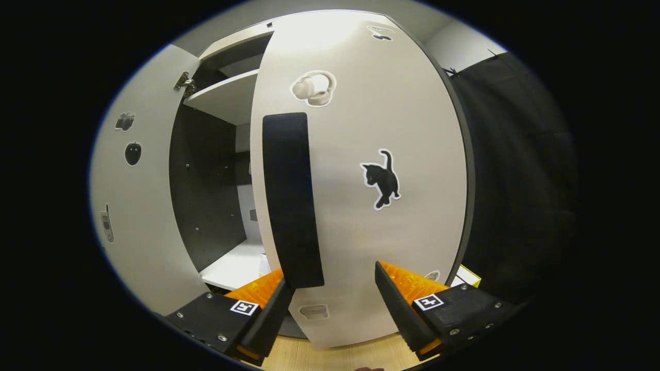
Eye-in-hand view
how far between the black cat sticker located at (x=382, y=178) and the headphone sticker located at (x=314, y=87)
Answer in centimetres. I get 11.9 cm.
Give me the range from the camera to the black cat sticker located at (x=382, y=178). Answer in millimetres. Close to 142 mm.
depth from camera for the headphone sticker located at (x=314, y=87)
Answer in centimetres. Approximately 13.0 cm.
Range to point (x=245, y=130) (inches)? About 19.8 in.
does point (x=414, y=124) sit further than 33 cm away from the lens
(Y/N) N
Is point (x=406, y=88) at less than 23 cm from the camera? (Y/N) Y
